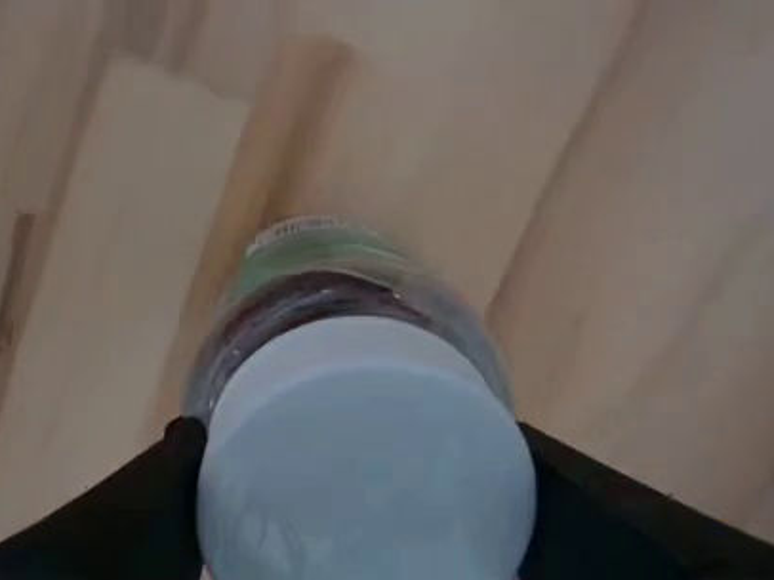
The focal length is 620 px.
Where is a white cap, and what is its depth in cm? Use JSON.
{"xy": [366, 474], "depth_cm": 8.5}
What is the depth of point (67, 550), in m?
0.06
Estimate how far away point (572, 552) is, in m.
0.08
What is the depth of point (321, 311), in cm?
10.3
